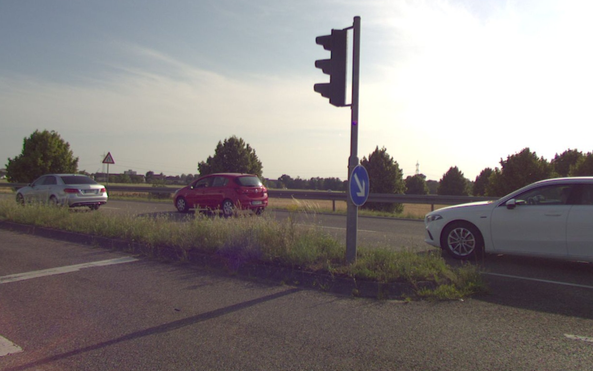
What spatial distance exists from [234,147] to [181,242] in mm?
27963

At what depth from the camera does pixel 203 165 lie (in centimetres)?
3650

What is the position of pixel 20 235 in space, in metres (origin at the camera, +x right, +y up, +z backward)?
(-6.75, -1.19, -11.36)

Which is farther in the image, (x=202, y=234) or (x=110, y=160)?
(x=110, y=160)

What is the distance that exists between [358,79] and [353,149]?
1.02 metres

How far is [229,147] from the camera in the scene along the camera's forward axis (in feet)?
120

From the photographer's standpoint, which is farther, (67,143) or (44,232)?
(67,143)

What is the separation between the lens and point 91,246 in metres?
9.57

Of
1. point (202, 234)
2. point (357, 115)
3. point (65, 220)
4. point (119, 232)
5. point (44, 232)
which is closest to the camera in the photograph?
point (357, 115)

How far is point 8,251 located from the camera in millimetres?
8785

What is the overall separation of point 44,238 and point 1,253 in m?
2.00

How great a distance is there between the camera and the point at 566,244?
7.44 metres

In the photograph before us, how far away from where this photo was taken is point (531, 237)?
306 inches

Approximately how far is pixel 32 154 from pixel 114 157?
13.6m

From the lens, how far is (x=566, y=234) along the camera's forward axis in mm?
7449

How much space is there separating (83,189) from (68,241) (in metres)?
6.82

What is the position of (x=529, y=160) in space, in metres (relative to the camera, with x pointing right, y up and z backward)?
(19.81, 2.15, -41.66)

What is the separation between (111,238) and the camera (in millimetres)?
9671

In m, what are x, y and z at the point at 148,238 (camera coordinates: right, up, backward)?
(-2.89, -1.01, -9.16)

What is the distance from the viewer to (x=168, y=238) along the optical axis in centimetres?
887

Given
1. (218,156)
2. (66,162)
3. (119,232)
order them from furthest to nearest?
(66,162) → (218,156) → (119,232)

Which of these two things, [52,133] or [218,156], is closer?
[218,156]

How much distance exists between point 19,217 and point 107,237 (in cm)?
479
